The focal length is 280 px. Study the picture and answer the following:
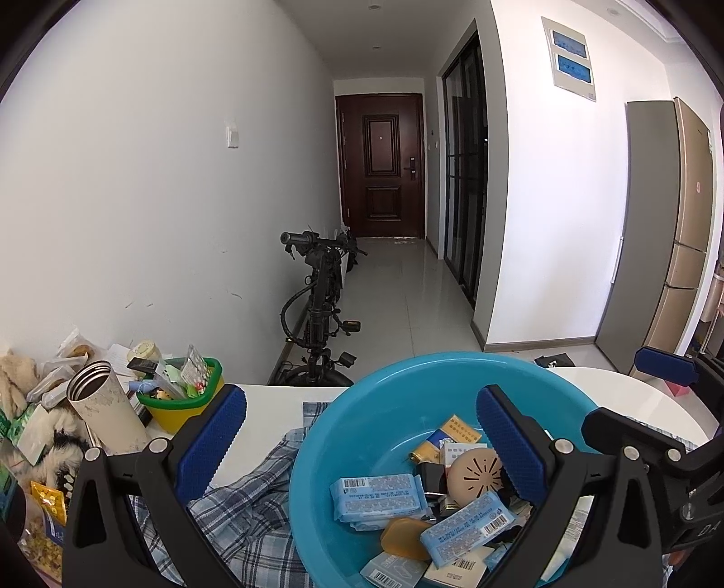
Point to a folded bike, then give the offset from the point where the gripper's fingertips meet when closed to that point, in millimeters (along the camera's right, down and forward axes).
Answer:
(321, 308), offset (-150, -24, 919)

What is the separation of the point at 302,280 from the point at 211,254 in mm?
1174

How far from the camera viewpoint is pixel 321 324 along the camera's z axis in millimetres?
1050

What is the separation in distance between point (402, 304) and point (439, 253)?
128.6cm

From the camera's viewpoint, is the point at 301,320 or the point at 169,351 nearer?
the point at 169,351

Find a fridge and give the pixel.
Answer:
[670,235]

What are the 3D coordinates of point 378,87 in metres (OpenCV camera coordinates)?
(0.238, -3.072, 3.027)

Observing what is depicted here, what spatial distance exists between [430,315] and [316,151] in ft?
6.081

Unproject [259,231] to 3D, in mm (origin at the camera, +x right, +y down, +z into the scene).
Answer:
(-524, -380, 1325)

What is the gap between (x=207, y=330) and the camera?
88.8 cm

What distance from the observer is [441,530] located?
175mm

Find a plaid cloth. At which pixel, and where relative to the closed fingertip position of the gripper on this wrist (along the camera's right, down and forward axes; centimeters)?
[245, 507], offset (-12.4, 18.1, 8.9)

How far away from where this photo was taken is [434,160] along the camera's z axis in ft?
9.798

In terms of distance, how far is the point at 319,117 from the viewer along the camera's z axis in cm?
241.0

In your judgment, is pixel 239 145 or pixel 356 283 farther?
pixel 356 283

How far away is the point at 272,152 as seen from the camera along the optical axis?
1.376 metres

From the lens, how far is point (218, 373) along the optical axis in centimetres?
35.7

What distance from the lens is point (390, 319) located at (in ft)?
6.881

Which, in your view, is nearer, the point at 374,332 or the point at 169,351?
the point at 169,351

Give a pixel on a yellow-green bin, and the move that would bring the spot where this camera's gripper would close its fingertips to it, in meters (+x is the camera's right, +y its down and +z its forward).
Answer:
[186,398], offset (-0.235, 0.091, 0.174)

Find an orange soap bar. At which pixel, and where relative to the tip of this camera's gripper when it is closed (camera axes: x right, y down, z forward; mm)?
(403,538), offset (39, 181, 57)

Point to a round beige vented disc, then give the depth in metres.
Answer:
(475, 468), 0.233 metres

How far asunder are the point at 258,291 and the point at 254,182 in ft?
1.806
